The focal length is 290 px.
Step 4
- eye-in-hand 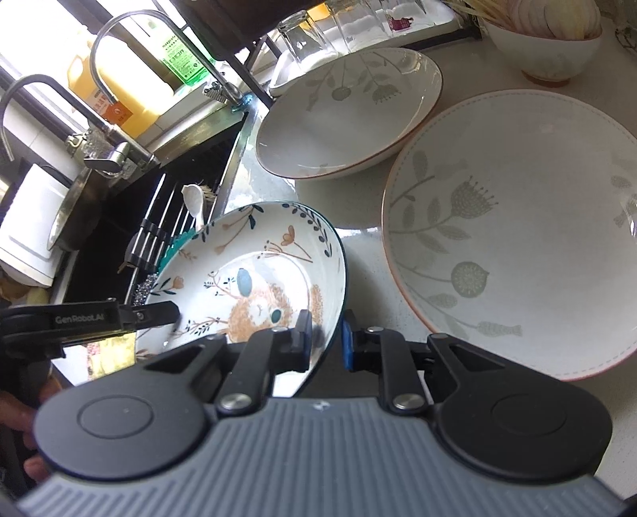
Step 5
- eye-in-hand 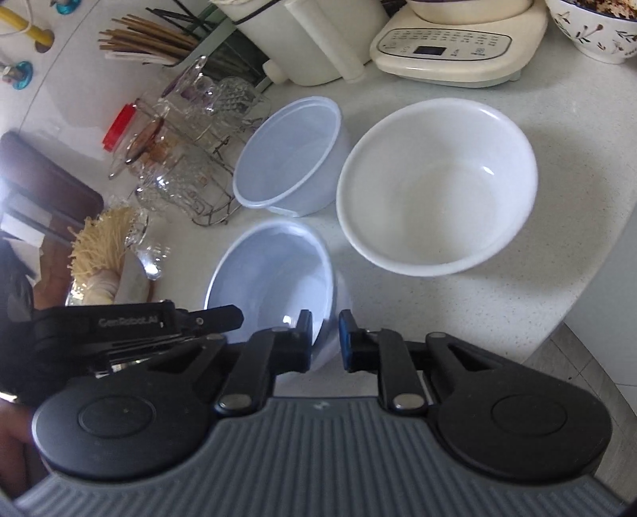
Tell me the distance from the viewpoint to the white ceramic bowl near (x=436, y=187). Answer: Looks like 19.8 cm.
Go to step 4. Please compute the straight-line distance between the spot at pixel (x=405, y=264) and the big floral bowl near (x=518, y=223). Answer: My estimate is 7.6 cm.
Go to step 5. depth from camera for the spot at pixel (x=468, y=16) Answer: Its depth is about 18.3 cm.
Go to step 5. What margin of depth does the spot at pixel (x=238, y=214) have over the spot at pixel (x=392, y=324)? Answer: Roughly 14.2 cm.
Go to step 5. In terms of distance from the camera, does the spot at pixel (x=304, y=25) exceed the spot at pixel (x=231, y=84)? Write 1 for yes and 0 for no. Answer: 0
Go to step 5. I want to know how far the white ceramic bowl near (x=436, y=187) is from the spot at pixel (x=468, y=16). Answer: Best guess: 17.9 cm.
